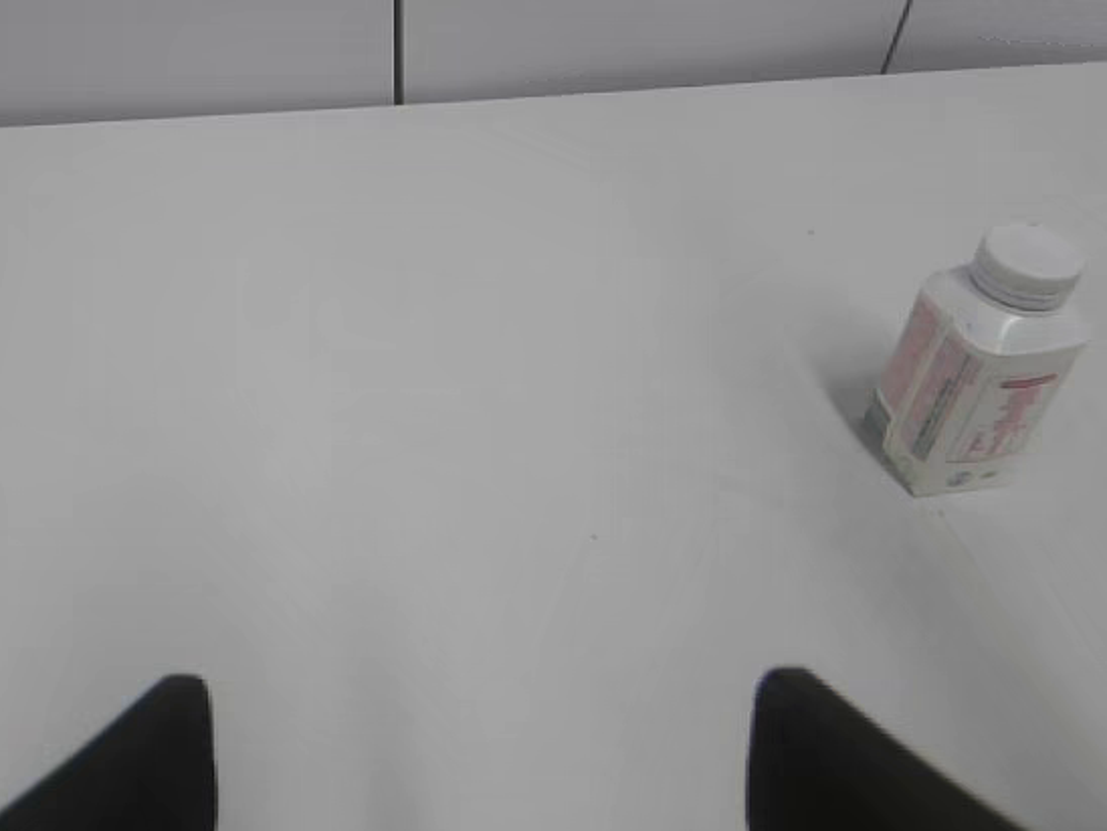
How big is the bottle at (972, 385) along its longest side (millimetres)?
I'd say 107 mm.

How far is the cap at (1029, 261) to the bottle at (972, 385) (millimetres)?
Just about 46 mm.

